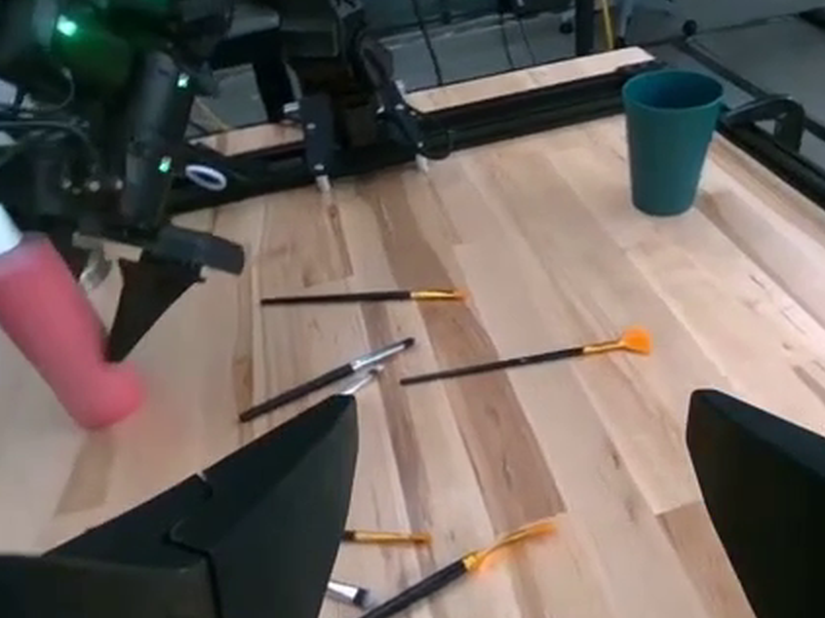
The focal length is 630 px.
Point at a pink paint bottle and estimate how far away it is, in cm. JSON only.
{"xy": [43, 322], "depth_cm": 39.2}
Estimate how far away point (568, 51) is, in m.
3.116
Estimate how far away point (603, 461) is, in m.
0.381
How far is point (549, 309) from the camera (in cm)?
49.0
